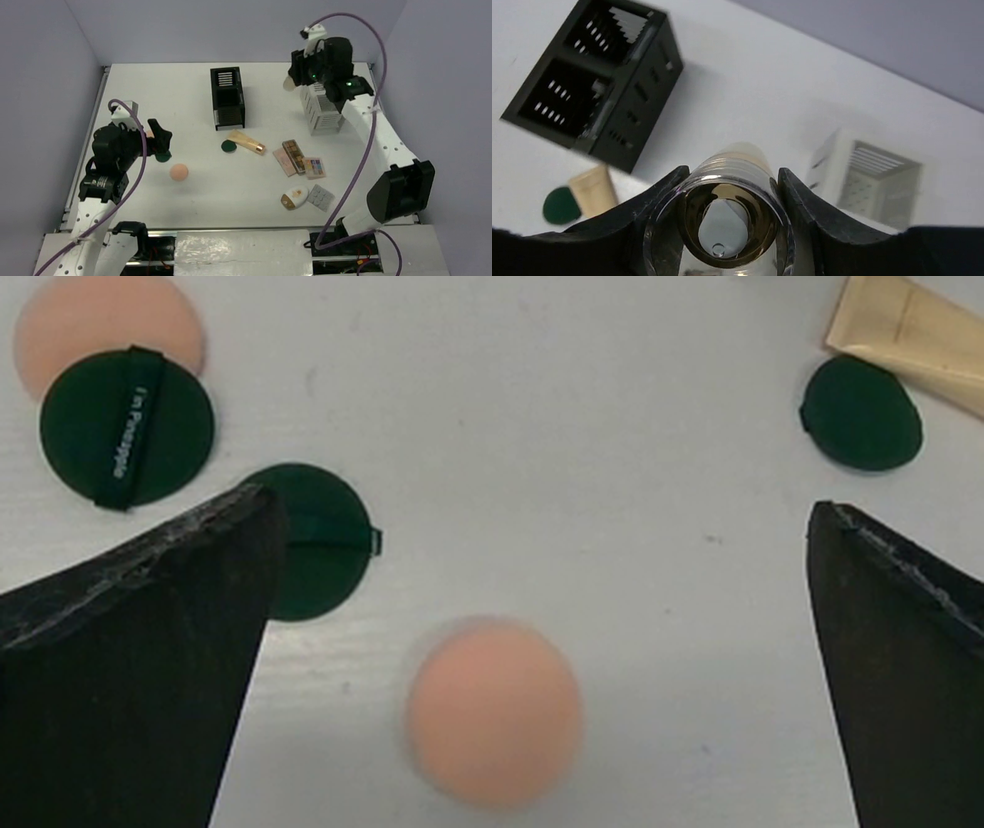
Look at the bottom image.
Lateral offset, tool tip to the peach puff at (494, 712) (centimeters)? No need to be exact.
2cm to the left
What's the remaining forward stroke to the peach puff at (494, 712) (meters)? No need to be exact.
Approximately 0.05m
